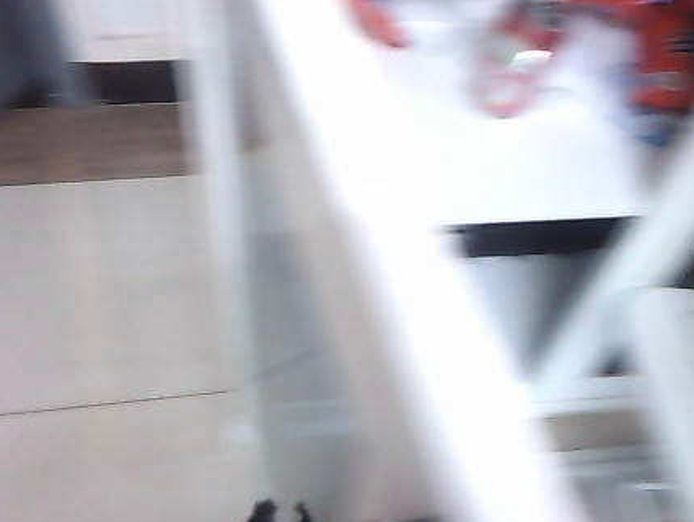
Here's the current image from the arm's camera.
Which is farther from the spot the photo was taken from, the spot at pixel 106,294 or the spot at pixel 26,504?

the spot at pixel 106,294

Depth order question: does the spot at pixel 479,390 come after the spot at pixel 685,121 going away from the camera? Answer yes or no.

no

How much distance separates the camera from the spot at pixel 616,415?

107.7cm

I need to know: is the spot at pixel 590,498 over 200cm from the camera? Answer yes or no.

no

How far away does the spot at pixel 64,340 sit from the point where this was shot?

111.0cm

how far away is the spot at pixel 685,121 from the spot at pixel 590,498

54.3cm

